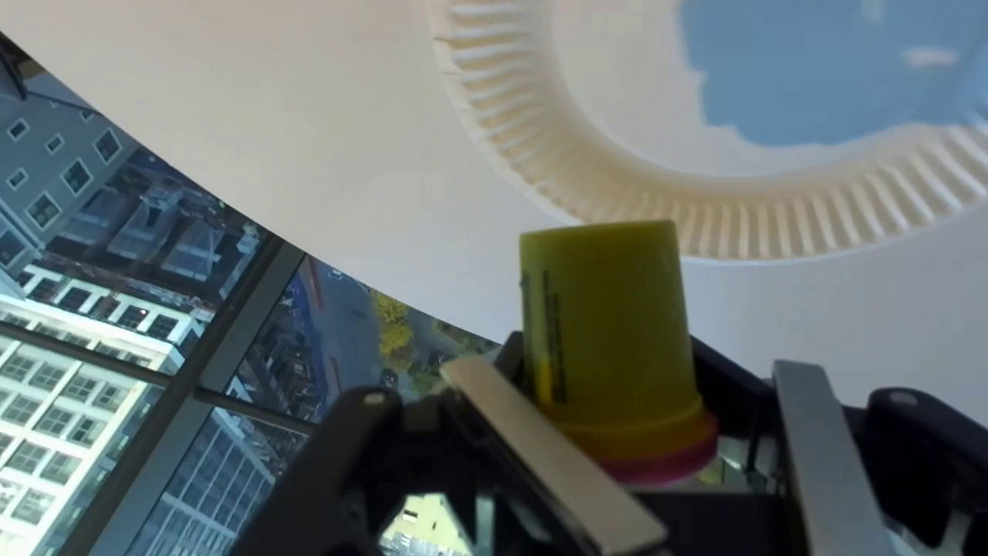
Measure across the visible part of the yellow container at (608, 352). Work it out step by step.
Actual span ≈ 3.7 cm
Edge pixels: (527, 371), (688, 337)
Span in pixels = √((688 - 527)² + (371 - 337)²) = 165 px
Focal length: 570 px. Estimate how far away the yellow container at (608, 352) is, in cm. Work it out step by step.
Depth = focal length × actual span / span in pixels = 570 × 3.7 / 165 = 12.8 cm
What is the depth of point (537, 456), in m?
0.090
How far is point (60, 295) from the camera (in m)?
2.115
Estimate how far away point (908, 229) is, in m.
0.226
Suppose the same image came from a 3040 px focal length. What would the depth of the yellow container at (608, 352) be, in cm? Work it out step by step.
Depth = focal length × actual span / span in pixels = 3040 × 3.7 / 165 = 68.2 cm
